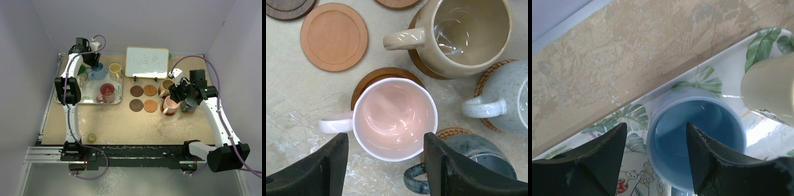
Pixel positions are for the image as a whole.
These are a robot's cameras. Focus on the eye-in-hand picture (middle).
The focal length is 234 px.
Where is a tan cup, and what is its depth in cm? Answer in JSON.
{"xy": [473, 25], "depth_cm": 28.6}
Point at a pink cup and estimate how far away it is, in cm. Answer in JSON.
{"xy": [396, 118], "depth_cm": 32.5}
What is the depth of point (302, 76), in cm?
32.0
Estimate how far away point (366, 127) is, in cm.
30.1
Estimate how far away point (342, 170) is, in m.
0.129
